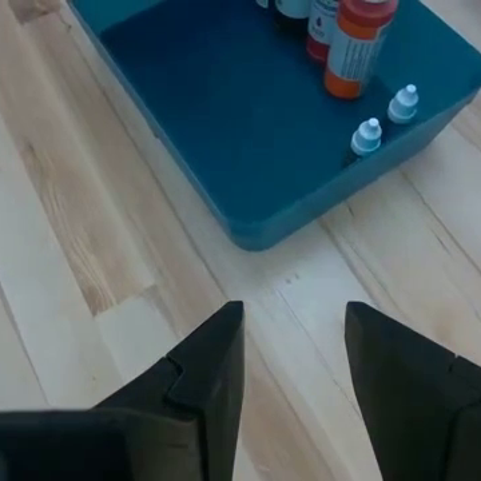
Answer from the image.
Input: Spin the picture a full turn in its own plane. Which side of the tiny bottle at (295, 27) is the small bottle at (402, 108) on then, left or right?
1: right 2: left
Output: 1
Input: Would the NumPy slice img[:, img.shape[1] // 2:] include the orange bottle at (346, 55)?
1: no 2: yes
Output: 2
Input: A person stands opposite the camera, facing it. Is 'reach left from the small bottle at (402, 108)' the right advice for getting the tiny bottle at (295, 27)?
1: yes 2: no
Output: 2
